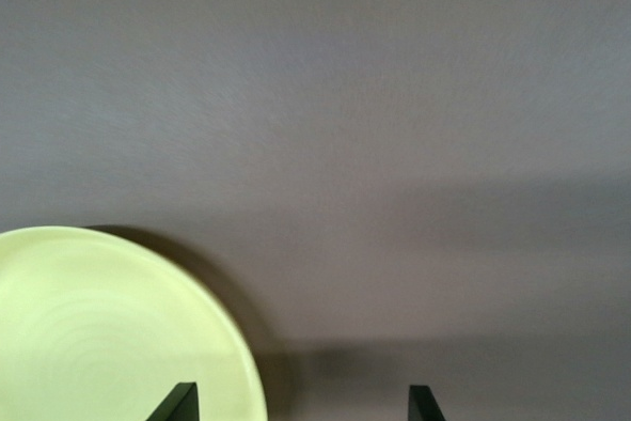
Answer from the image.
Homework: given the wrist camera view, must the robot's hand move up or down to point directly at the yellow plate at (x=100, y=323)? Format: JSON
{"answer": "up"}

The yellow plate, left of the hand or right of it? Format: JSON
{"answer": "left"}

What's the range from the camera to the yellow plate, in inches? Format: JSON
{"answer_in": 8.2}

